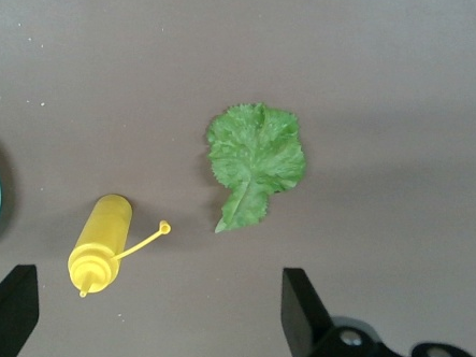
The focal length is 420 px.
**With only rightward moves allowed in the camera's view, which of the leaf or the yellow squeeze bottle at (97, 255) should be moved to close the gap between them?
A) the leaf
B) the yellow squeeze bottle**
B) the yellow squeeze bottle

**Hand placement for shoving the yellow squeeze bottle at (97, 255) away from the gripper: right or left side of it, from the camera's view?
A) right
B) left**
A) right

